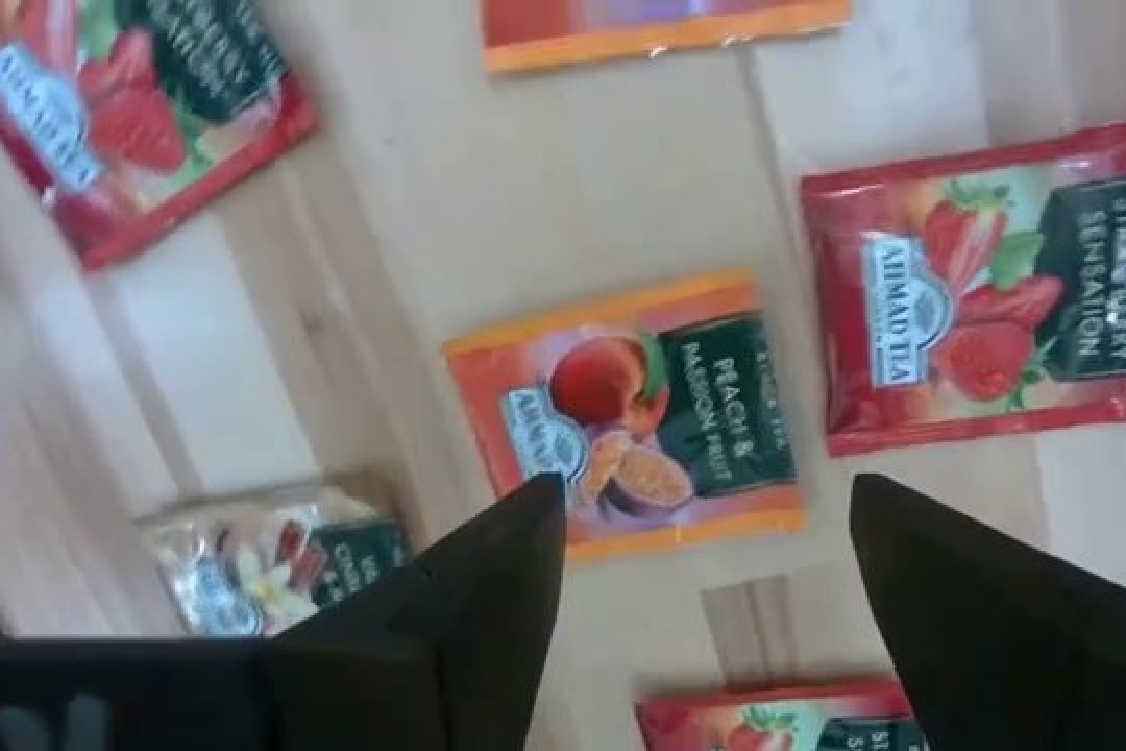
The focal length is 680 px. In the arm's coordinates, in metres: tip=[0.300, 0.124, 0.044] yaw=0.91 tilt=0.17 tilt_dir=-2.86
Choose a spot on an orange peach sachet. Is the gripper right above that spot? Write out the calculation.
Orange peach sachet: at (624, 414)
Where the gripper would land: (719, 401)
Error right in the picture ≈ -0.023 m
Error up in the picture ≈ -0.004 m
Picture right, in the arm's axes = (cos(yaw), sin(yaw)) = (cos(0.91), sin(0.91)) = (0.614, 0.790)
Picture up, in the arm's axes = (-sin(yaw), cos(yaw)) = (-0.790, 0.614)
Move = error right × picture right + error up × picture up = -0.023 × (0.614, 0.790) + (-0.004) × (-0.790, 0.614) = (-0.011, -0.021) m
Target = tip + move = (0.300, 0.124) + (-0.011, -0.021) = (0.289, 0.103) m
Length of the move = √((-0.011)² + (-0.021)²) = 0.024 m
Lined up (within 0.02 m)? 0.024 ≥ 0.02, so no
